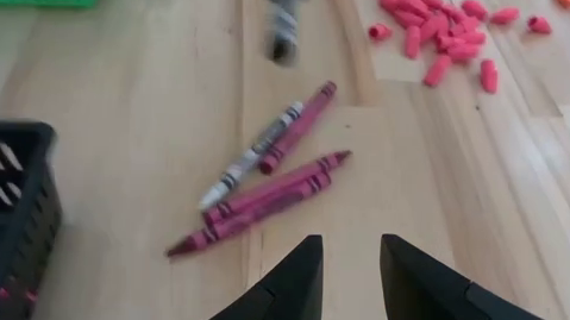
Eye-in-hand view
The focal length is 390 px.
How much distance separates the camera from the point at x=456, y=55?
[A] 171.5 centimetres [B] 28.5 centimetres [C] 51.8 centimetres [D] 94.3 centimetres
B
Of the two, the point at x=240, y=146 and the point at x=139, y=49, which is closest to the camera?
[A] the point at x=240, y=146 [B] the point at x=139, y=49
A
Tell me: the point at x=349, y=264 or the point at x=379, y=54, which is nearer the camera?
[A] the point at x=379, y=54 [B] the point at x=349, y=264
B
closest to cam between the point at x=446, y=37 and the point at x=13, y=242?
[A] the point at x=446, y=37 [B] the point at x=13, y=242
B
